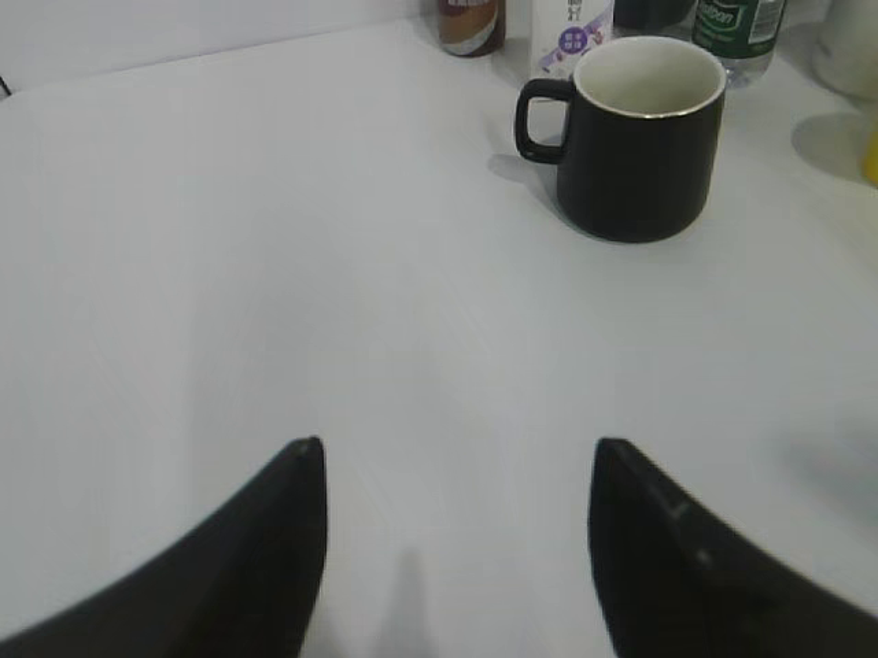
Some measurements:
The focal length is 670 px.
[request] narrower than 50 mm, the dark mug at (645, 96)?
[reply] no
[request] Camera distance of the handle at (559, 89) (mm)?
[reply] 382 mm.
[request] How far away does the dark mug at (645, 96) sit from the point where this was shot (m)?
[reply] Looks like 0.400 m.
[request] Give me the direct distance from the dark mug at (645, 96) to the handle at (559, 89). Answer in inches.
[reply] About 2.2 in.
